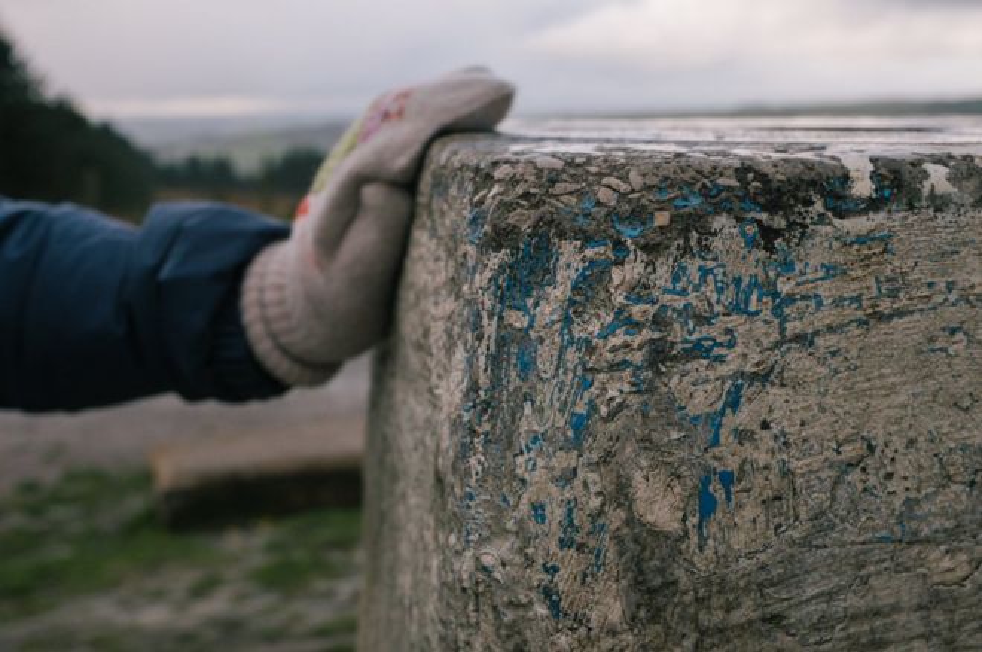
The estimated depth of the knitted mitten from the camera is 0.697 meters.
